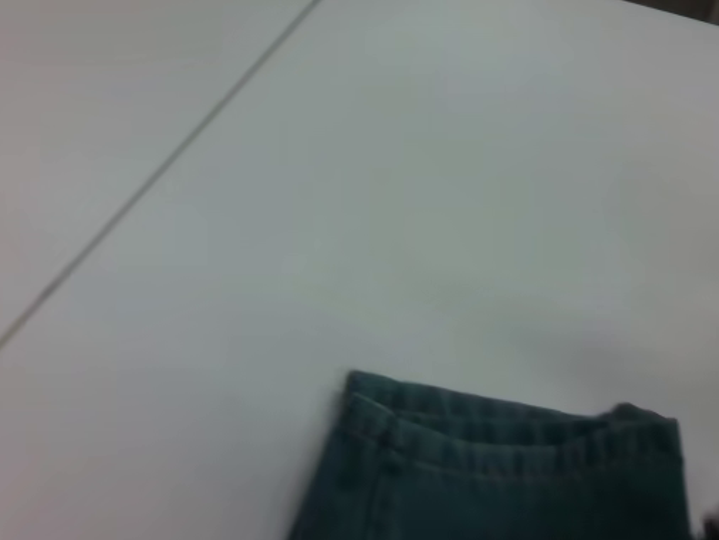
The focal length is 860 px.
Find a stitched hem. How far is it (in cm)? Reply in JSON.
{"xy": [498, 442], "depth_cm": 44.0}
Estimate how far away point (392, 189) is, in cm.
56.8
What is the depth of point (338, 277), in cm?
51.7
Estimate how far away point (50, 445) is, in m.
0.439
